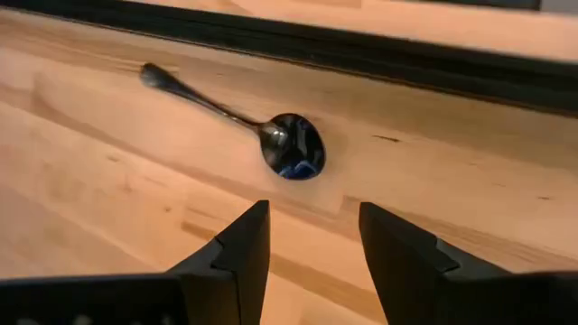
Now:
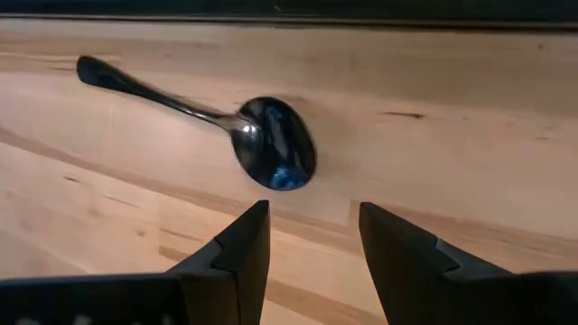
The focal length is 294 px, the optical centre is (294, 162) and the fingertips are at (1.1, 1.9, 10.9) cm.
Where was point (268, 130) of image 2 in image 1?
[295, 136]
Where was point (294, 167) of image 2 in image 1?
[310, 165]
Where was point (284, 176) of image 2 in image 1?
[299, 172]
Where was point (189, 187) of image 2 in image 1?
[217, 174]
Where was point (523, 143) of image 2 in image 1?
[462, 166]
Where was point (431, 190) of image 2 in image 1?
[400, 193]
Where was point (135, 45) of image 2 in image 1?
[195, 62]
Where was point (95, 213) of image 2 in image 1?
[127, 189]
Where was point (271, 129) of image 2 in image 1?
[297, 136]
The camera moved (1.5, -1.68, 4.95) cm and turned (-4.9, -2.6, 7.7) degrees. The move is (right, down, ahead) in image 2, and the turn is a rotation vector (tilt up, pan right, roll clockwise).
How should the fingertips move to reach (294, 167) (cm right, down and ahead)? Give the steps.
In image 1: (310, 165)
Lens distortion: small
Without the rotation = (310, 165) rotated by (4.9, 2.6, -7.7) degrees = (322, 137)
Disparity in y = 137 - 167 = -30 px
Pixels from centre = 137 - 162 = -25 px
Depth = (focal length * move down - pixels from centre * move ahead) / disparity = (294 * (-1.68) - (-25) * 4.95) / (-30) = (-493.92 - (-123.75)) / (-30) = -370.17 / (-30) = 12.3 cm
Right of the camera = (x - centre x) * depth / focal length = (294 - 294) * 12.3 / 294 = 0.0 cm
Down from the camera = (y - centre y) * depth / focal length = (167 - 162) * 12.3 / 294 = 0.2 cm
Offset = (right, down, depth) - fingertips = (0.0, 0.2, 12.3) - (1.1, 1.9, 10.9) = (-1.1, -1.7, 1.4) cm
Between the fingers? no
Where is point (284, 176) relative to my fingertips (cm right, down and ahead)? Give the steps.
In image 1: (299, 172)
Lens distortion: small
Without the rotation = (299, 172) rotated by (4.9, 2.6, -7.7) degrees = (312, 145)
Disparity in y = 145 - 176 = -31 px
Pixels from centre = 145 - 162 = -17 px
Depth = (focal length * move down - pixels from centre * move ahead) / disparity = (294 * (-1.68) - (-17) * 4.95) / (-31) = (-493.92 - (-84.15)) / (-31) = -409.77 / (-31) = 13.2 cm
Right of the camera = (x - centre x) * depth / focal length = (284 - 294) * 13.2 / 294 = -0.4 cm
Down from the camera = (y - centre y) * depth / focal length = (176 - 162) * 13.2 / 294 = 0.6 cm
Offset = (right, down, depth) - fingertips = (-0.4, 0.6, 13.2) - (1.1, 1.9, 10.9) = (-1.5, -1.3, 2.3) cm
Between the fingers? no
